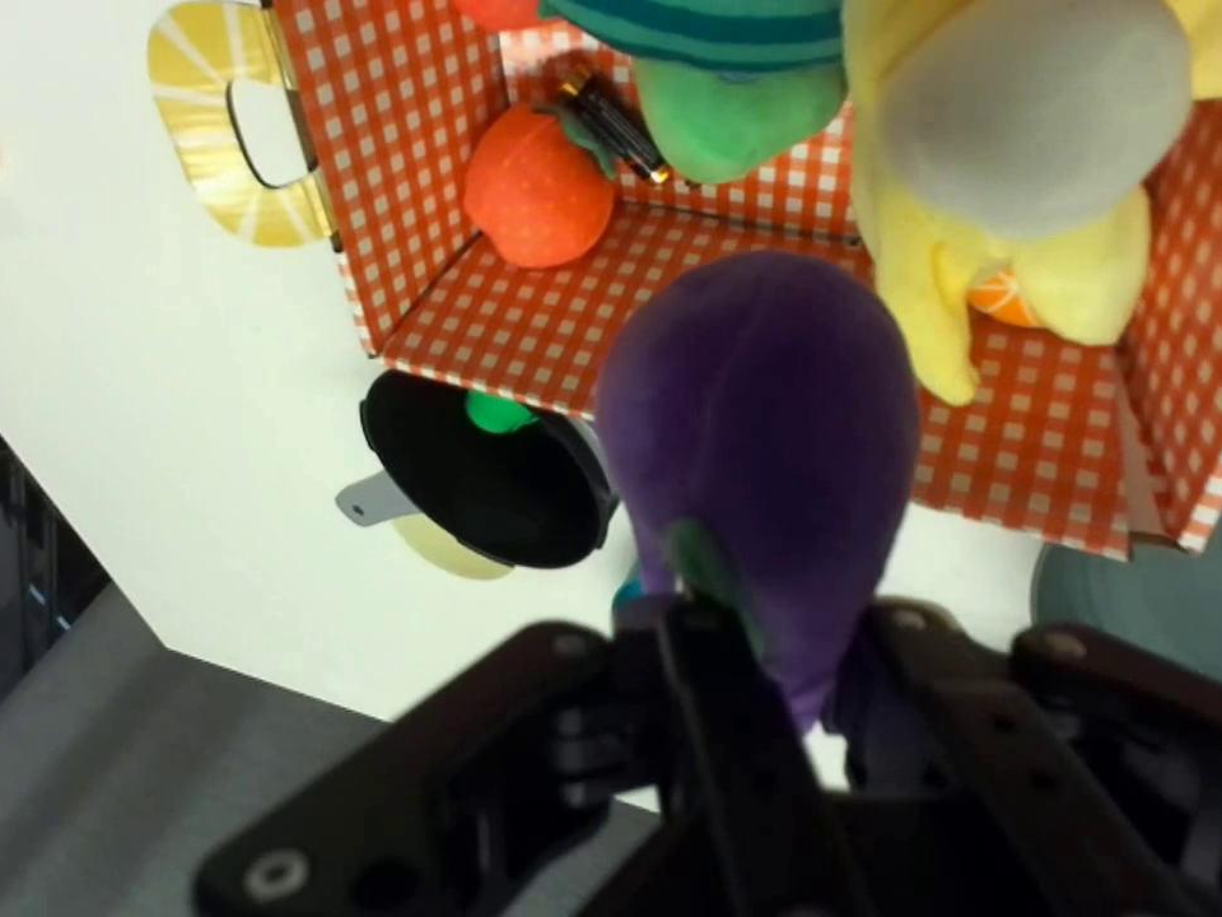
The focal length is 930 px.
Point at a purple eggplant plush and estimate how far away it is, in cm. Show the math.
Location: (759, 382)
Opposite edges: (594, 407), (898, 530)
Apparent span = sqrt((898 - 594)**2 + (530 - 407)**2) = 328 px
True span ~ 5.1 cm
Depth = focal length * true span / apparent span = 930 * 5.1 / 328 = 14.5 cm
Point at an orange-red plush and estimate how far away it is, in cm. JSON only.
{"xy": [536, 190], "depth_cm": 32.2}
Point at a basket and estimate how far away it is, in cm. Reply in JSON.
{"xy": [1025, 478], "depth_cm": 26.8}
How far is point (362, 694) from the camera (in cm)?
86.8
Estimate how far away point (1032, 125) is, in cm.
17.3
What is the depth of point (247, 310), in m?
0.54
